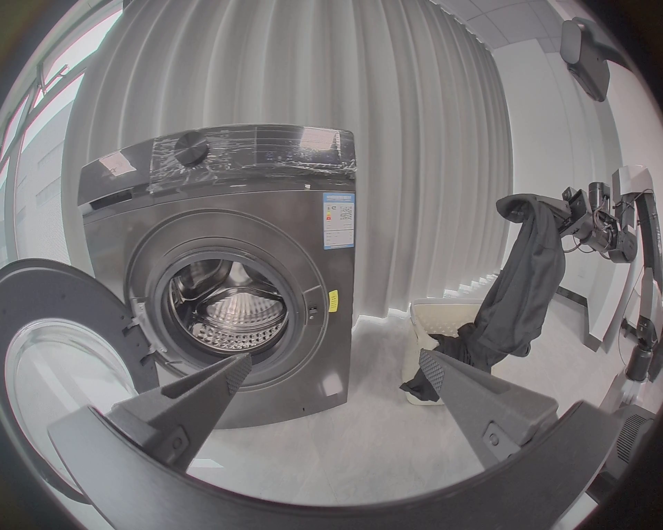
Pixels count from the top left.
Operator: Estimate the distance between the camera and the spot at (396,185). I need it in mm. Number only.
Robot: 822
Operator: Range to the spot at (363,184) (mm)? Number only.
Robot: 801
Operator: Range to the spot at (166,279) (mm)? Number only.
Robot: 265
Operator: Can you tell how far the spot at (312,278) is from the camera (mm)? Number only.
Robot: 371
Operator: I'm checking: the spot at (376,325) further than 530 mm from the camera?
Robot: yep
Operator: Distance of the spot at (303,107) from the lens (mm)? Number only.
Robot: 587
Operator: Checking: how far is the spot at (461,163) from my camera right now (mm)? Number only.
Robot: 955
